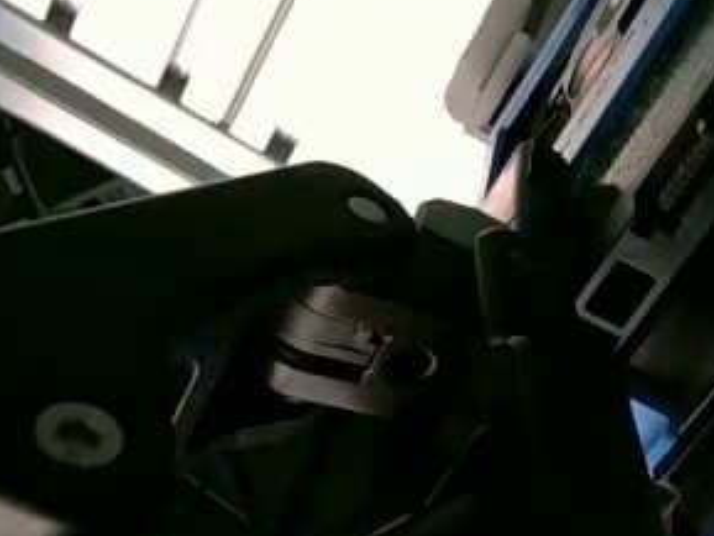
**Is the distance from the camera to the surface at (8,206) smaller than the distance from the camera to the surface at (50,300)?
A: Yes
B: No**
B: No

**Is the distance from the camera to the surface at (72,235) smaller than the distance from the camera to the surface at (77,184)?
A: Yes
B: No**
A: Yes

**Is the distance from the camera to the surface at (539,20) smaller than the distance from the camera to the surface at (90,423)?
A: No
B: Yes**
A: No

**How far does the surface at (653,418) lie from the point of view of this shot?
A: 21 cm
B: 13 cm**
B: 13 cm

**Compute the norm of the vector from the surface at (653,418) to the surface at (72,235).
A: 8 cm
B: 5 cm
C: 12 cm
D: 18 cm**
A: 8 cm

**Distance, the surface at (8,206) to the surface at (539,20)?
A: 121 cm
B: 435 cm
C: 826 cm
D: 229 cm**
A: 121 cm

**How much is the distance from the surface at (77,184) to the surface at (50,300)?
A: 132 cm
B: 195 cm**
A: 132 cm

